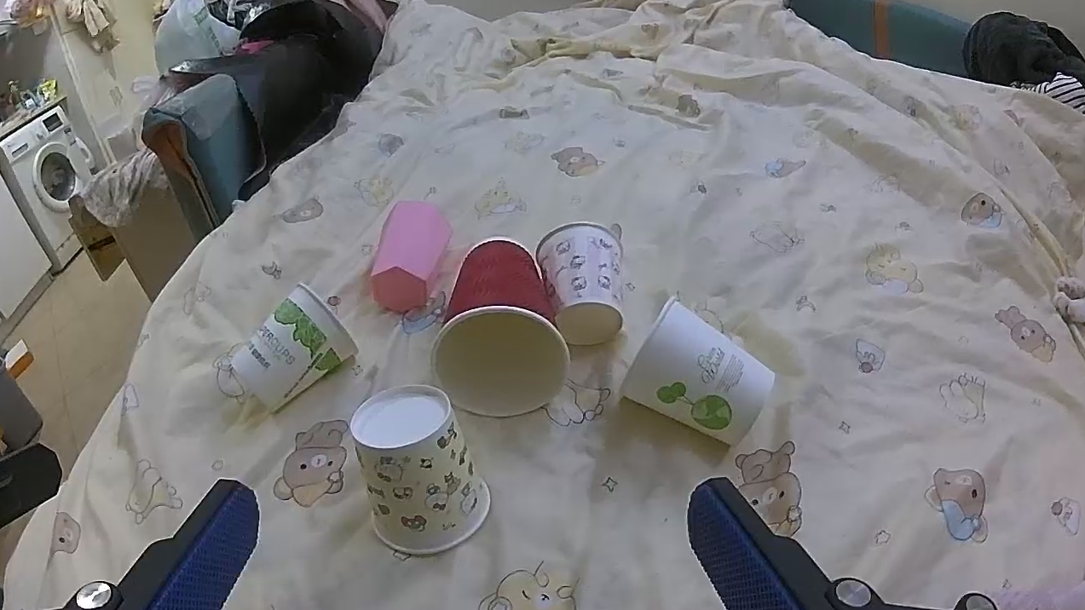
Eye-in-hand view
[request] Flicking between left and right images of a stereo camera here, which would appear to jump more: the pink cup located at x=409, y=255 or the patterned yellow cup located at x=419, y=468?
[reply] The patterned yellow cup.
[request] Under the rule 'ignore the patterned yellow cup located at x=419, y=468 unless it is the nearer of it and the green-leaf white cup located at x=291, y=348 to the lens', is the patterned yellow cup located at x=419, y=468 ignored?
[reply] No.
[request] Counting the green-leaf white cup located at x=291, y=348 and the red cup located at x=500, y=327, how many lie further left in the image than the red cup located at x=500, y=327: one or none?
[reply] One.
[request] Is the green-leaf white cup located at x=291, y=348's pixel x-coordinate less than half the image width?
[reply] Yes.
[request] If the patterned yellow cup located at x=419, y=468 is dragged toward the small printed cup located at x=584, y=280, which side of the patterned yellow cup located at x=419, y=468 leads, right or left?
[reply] Right.
